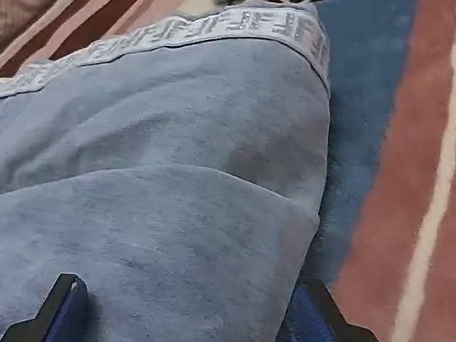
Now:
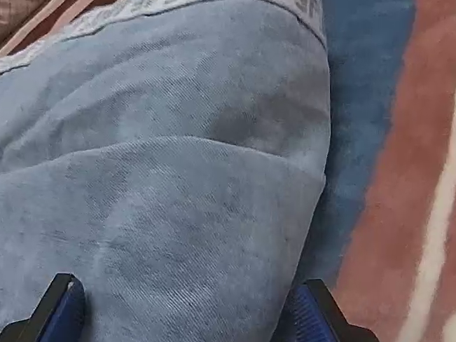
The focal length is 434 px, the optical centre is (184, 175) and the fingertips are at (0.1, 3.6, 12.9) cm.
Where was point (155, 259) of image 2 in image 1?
[174, 284]
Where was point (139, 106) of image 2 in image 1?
[163, 134]
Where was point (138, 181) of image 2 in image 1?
[160, 203]
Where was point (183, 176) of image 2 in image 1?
[203, 206]
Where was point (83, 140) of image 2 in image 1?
[104, 164]
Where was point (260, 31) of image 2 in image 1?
[279, 74]
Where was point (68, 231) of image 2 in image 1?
[83, 243]
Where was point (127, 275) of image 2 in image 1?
[145, 295]
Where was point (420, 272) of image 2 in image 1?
[401, 310]
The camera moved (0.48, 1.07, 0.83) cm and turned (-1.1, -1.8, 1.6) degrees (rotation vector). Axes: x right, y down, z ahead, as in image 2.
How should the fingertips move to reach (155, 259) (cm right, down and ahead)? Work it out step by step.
In image 1: (174, 284)
Lens distortion: too large to triangulate
Depth ≈ 11.3 cm
Right of the camera = (x - centre x) * depth / focal length = (155 - 184) * 11.3 / 434 = -0.8 cm
Down from the camera = (y - centre y) * depth / focal length = (259 - 175) * 11.3 / 434 = 2.2 cm
Offset = (right, down, depth) - fingertips = (-0.8, 2.2, 11.3) - (0.1, 3.6, 12.9) = (-0.9, -1.4, -1.6) cm
Between the fingers? maybe
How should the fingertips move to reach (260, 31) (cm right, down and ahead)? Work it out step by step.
In image 1: (279, 74)
Lens distortion: too large to triangulate
Depth ≈ 14.3 cm
Right of the camera ≈ 2.6 cm
Down from the camera ≈ -5.0 cm
Offset = (right, down, depth) - fingertips = (2.6, -5.0, 14.3) - (0.1, 3.6, 12.9) = (2.5, -8.6, 1.4) cm
Between the fingers? no
